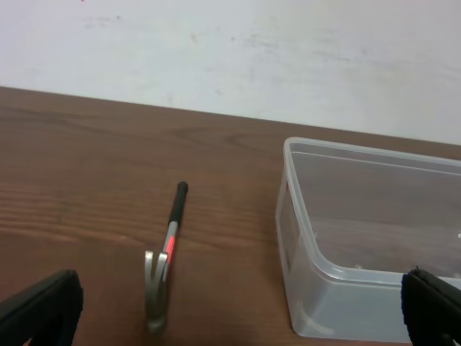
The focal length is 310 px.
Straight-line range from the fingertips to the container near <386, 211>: 354 mm.
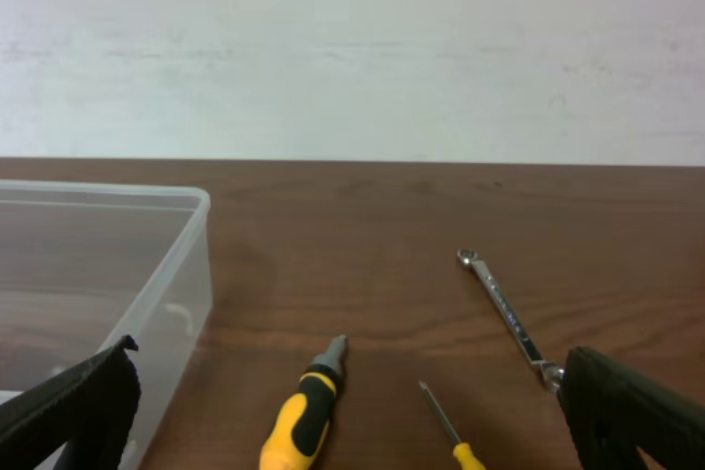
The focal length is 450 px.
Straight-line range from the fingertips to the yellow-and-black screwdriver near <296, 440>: 159 mm.
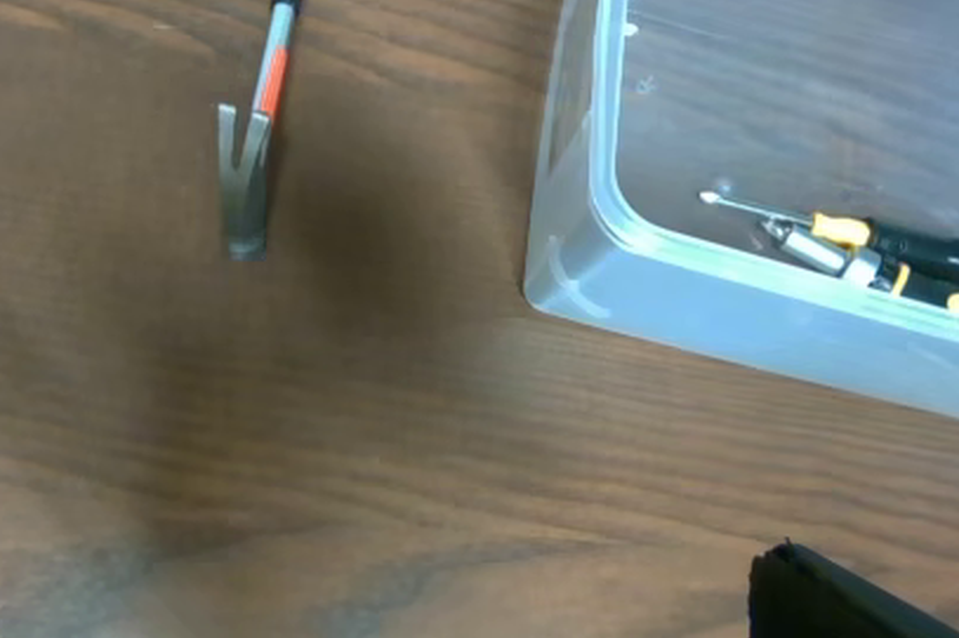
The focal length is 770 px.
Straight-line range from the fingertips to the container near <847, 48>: 397 mm.
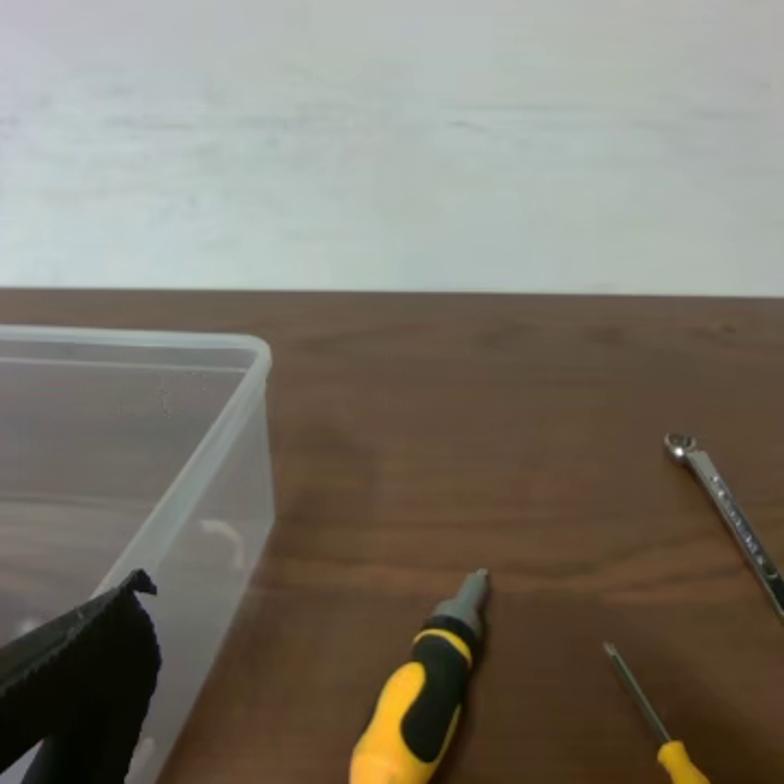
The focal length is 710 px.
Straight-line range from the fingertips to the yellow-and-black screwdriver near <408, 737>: 160 mm.
